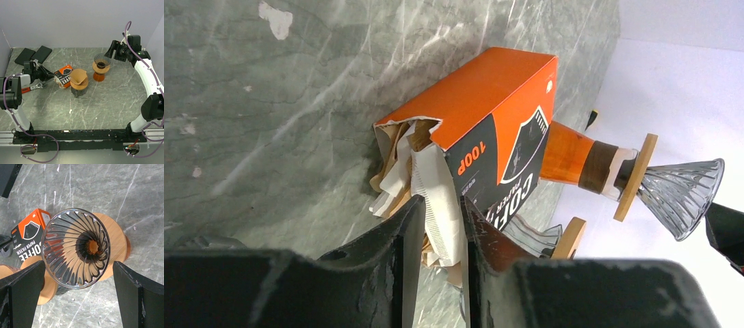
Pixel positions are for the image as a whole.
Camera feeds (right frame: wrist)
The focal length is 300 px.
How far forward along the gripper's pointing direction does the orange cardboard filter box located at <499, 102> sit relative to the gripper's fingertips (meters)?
About 0.05m

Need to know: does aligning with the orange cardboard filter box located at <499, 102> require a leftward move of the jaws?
No

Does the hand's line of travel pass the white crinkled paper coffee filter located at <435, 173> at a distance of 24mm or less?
Yes

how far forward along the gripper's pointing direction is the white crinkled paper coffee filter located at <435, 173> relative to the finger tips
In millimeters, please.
About 9mm

